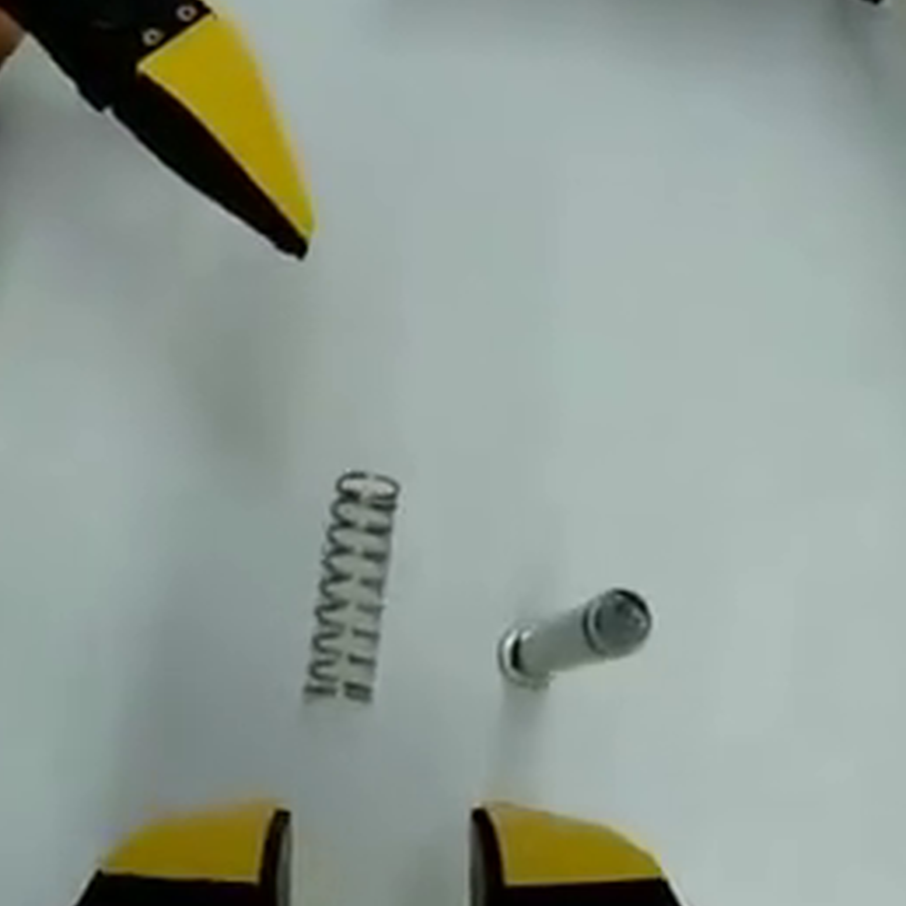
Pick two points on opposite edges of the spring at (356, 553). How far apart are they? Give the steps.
True size ≈ 5.4 cm
Opposite edges: (338, 695), (367, 472)
Size in the image = √((367 − 338)² + (695 − 472)²) = 225 px
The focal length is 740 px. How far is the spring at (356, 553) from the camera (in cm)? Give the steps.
Depth = focal length × true size ÷ size in the image = 740 × 5.4 ÷ 225 = 17.8 cm
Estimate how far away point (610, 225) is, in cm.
21.1
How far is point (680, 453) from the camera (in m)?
0.19
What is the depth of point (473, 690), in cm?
16.6
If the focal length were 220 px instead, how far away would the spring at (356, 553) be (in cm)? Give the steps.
Depth = focal length × true size ÷ size in the image = 220 × 5.4 ÷ 225 = 5.3 cm
